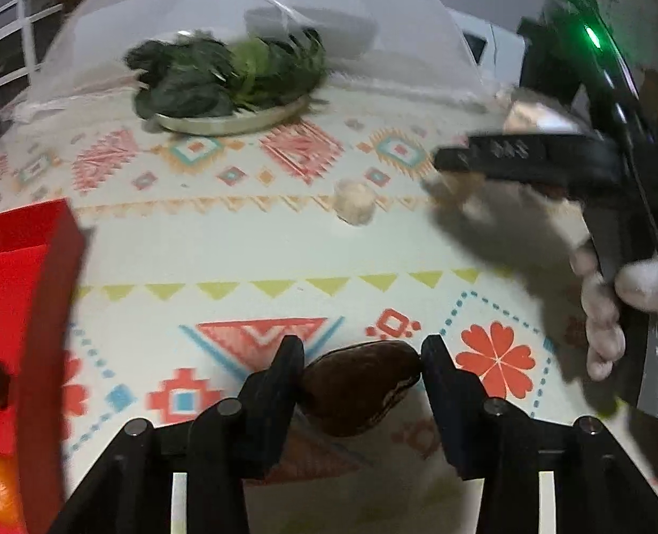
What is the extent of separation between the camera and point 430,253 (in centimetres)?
20.9

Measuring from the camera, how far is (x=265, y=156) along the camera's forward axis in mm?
252

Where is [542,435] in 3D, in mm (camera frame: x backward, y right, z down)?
(-63, 53, 44)

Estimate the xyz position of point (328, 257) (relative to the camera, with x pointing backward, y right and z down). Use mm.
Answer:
(-195, -1, -6)

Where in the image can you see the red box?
(53,270)

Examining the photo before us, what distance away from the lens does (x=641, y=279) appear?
0.099 m

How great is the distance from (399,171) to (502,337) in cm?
16.0

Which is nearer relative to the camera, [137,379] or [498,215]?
[137,379]

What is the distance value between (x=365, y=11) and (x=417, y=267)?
0.396m

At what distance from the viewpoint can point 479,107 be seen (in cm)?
42.1

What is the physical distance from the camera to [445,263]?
20.5 cm

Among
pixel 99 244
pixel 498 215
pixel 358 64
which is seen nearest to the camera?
pixel 99 244

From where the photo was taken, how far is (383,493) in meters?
0.116

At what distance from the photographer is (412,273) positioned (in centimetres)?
19.5

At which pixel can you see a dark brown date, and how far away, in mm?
[359,385], 104 mm

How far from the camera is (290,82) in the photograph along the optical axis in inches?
10.16

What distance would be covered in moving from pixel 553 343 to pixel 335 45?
0.375m

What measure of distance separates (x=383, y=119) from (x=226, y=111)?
16.8 cm

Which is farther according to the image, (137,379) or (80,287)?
(80,287)
